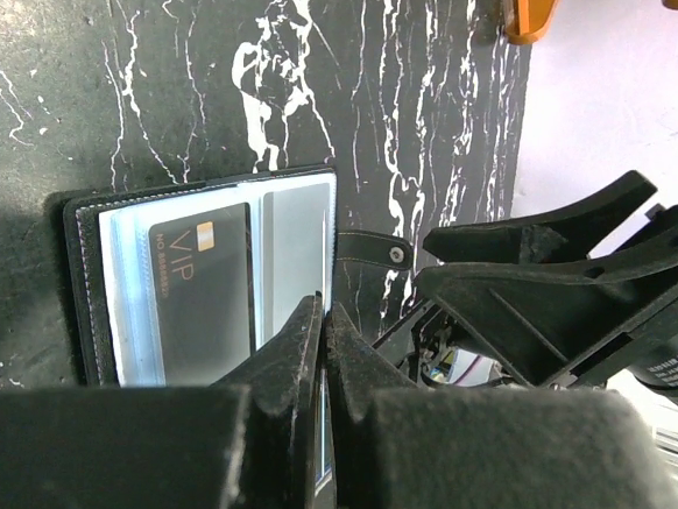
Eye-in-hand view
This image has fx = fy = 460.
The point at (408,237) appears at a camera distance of 382 millimetres.
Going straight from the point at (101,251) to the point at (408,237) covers 270 millimetres.
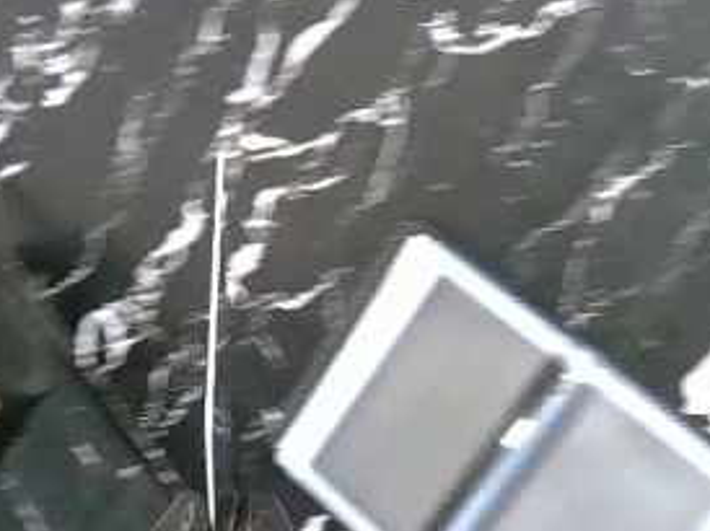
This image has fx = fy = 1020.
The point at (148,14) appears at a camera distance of 448 millimetres.
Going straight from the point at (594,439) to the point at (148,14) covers 264 millimetres.
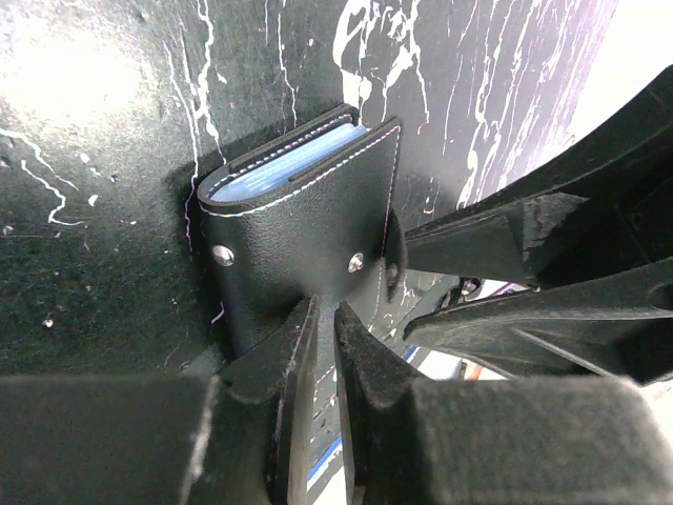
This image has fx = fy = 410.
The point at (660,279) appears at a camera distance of 119 millimetres.
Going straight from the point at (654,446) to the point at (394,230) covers 136 millimetres.
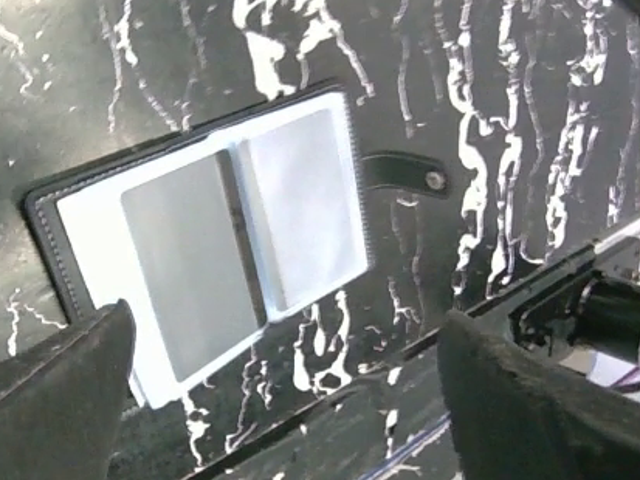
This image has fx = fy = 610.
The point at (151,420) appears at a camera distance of 264 millimetres.
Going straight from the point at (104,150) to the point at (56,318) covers 66 millimetres.
